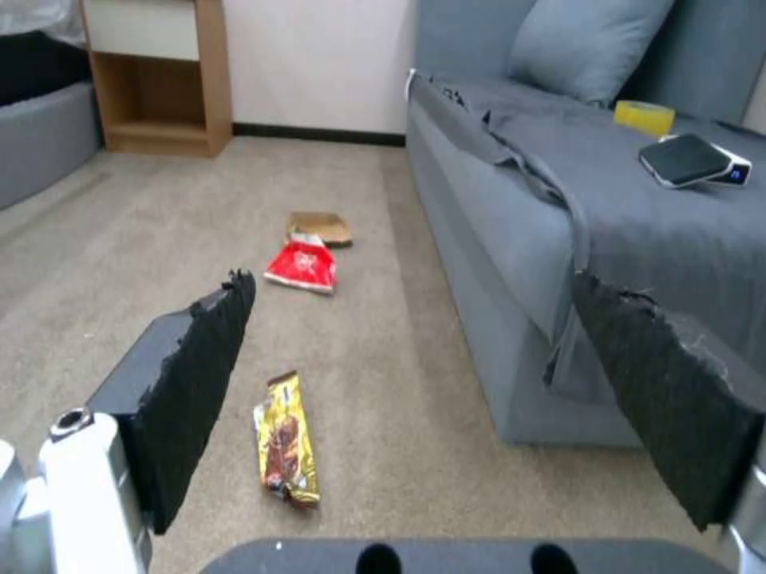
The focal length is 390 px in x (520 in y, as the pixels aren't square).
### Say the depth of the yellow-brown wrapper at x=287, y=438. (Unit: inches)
22.6 in.

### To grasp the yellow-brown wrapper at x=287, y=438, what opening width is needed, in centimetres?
7.7 cm.

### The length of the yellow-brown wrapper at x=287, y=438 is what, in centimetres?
17.9 cm.

